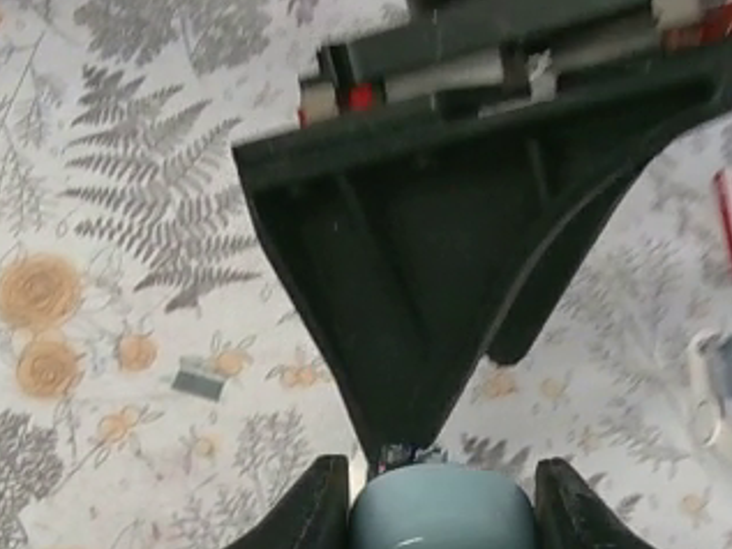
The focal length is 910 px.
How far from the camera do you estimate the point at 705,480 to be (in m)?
0.422

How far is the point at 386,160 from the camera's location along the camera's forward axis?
19.4 centimetres

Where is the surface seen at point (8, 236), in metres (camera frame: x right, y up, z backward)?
(-0.174, 0.017, -0.463)

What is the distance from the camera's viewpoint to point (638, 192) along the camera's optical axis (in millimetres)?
502

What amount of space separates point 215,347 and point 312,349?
0.046 metres

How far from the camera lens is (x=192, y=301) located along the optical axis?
0.452m

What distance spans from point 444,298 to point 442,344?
0.035 feet

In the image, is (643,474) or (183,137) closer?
(643,474)

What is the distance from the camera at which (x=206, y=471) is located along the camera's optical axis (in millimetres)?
411

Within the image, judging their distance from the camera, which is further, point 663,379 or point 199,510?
point 663,379

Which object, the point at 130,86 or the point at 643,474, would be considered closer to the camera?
the point at 643,474

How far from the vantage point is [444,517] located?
121mm

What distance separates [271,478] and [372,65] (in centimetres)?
25.3

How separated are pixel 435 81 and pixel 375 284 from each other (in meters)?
0.046

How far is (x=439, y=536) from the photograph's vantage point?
0.119 meters

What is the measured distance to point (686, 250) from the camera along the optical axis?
1.594ft

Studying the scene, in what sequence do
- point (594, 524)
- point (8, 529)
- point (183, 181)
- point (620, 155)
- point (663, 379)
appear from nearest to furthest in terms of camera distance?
1. point (594, 524)
2. point (620, 155)
3. point (8, 529)
4. point (663, 379)
5. point (183, 181)

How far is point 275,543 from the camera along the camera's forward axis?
4.05 inches

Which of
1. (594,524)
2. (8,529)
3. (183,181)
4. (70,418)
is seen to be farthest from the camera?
(183,181)

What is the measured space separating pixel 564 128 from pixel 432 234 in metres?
0.037

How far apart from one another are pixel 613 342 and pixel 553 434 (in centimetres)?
6.2

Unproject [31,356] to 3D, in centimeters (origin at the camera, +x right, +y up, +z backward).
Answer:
(-15.5, -3.9, -43.3)

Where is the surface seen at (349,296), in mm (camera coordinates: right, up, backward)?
(-3, -5, -207)
